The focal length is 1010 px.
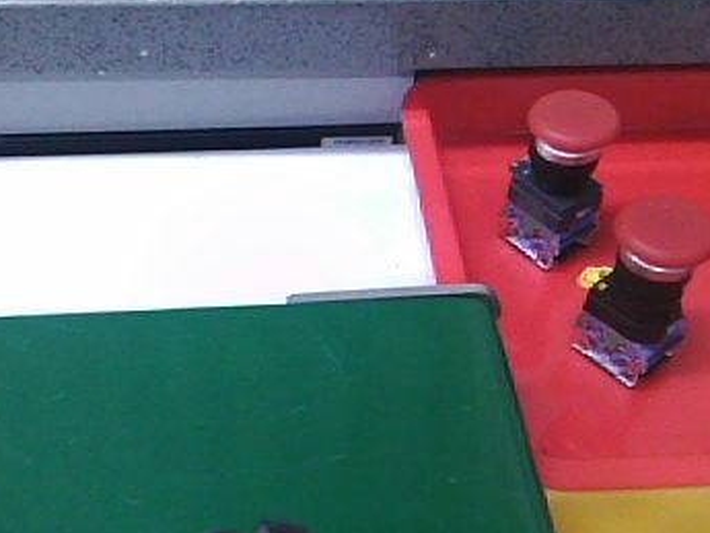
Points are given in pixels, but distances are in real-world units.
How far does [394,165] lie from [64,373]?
247 millimetres

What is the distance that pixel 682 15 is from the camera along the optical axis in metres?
0.494

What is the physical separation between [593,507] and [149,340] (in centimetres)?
17.2

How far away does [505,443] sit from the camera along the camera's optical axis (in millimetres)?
339

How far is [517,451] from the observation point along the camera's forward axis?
0.338 m

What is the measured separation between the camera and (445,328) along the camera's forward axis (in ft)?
1.217

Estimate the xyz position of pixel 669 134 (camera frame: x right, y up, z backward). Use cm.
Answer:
(16.1, 6.7, -55.4)

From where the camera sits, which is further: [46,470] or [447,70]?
[447,70]

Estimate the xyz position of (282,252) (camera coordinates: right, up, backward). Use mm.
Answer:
(-35, 7, -494)

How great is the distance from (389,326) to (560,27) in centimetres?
19.8

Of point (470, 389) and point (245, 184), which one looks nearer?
point (470, 389)

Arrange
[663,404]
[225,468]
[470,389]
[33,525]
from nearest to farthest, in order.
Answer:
[33,525] < [225,468] < [470,389] < [663,404]

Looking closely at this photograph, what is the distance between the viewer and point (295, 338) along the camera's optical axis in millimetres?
364

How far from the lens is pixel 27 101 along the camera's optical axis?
0.517m

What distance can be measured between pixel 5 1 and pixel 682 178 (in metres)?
0.341

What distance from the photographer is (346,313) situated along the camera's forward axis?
37.3 centimetres

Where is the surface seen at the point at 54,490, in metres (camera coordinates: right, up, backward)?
(-0.096, -0.072, -0.313)

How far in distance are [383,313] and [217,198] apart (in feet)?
0.570

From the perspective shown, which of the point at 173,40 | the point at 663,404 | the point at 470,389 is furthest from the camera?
the point at 173,40

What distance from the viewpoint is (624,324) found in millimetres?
425

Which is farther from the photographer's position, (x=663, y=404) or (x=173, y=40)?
(x=173, y=40)

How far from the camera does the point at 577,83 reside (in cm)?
52.1

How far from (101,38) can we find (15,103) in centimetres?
7.6
